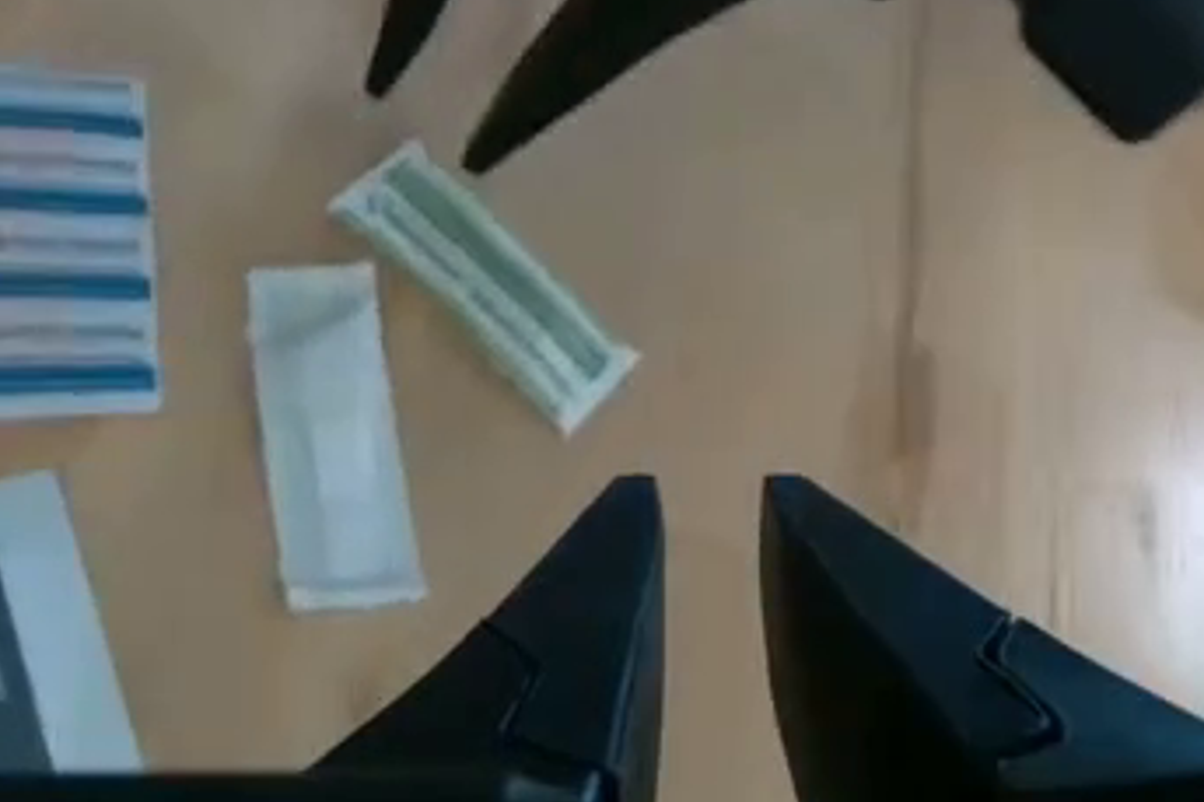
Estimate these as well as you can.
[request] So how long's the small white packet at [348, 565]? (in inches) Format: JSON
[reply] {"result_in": 2.3}
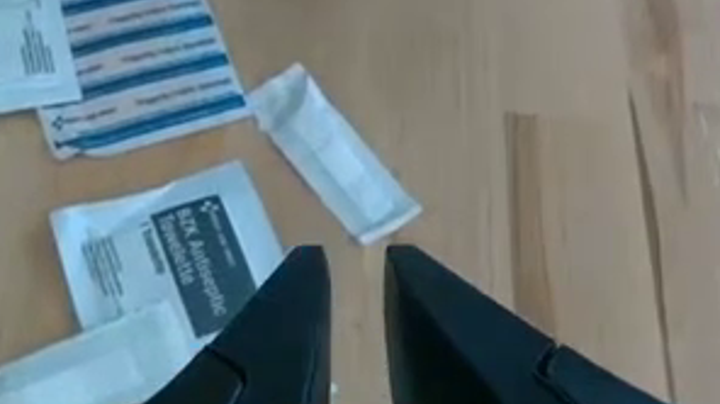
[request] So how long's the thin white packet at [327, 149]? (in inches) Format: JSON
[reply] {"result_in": 2.3}
